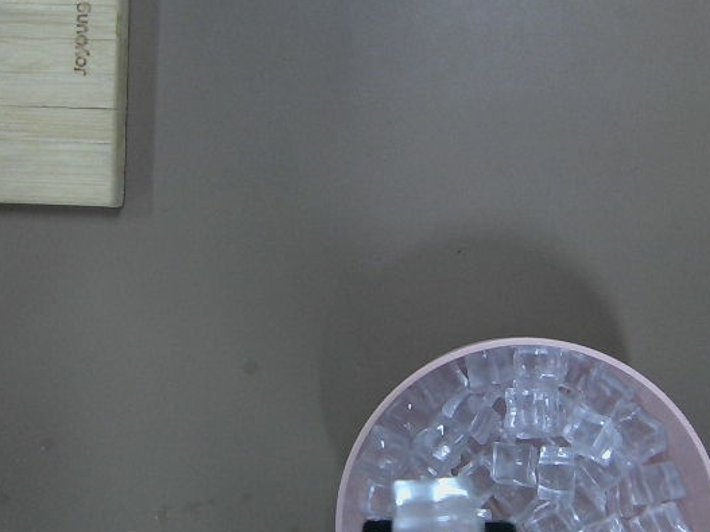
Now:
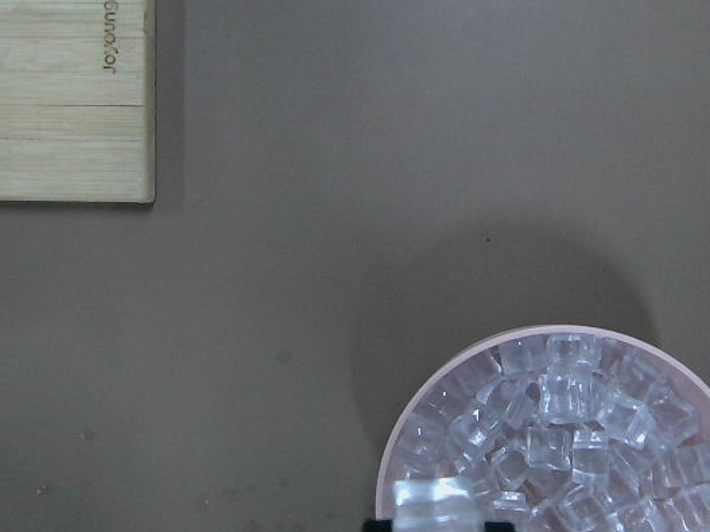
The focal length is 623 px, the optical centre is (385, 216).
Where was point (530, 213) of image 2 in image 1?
[501, 225]
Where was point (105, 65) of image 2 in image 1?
[76, 67]
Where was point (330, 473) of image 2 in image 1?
[295, 487]
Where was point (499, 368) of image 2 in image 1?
[465, 381]
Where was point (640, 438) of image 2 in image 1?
[606, 454]
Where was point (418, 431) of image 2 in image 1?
[381, 444]
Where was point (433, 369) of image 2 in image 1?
[401, 382]
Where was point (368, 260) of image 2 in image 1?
[338, 270]
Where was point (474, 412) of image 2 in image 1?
[440, 426]
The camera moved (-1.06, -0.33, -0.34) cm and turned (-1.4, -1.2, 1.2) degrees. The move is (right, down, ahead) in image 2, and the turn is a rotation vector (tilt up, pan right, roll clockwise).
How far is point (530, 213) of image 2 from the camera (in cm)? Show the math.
Match in image 1: (501, 225)
Lens distortion: small
Without the rotation = (501, 225) rotated by (1.4, 1.2, -1.2) degrees = (515, 207)
Parallax in x = 515 - 530 = -15 px
Pixels from centre = 515 - 385 = 130 px
Depth = (focal length * move right - pixels from centre * move ahead) / parallax = (623 * (-1.06) - 130 * (-0.34)) / (-15) = (-660.38 - (-44.2)) / (-15) = -616.18 / (-15) = 41.1 cm
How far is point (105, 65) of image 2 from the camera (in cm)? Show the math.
Match in image 1: (76, 67)
Lens distortion: small
Without the rotation = (76, 67) rotated by (1.4, 1.2, -1.2) degrees = (87, 59)
Parallax in x = 87 - 105 = -18 px
Pixels from centre = 87 - 385 = -298 px
Depth = (focal length * move right - pixels from centre * move ahead) / parallax = (623 * (-1.06) - (-298) * (-0.34)) / (-18) = (-660.38 - 101.32) / (-18) = -761.7 / (-18) = 42.3 cm
